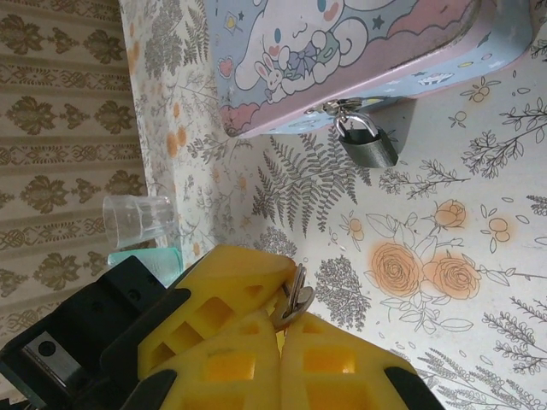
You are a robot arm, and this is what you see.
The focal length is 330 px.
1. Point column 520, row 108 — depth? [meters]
About 0.166 m.
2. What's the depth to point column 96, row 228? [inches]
Maybe 25.2 in.
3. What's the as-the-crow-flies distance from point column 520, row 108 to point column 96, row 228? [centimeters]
roughly 67.5 cm
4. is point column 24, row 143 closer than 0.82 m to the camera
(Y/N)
Y
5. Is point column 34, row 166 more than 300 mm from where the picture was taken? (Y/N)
Y
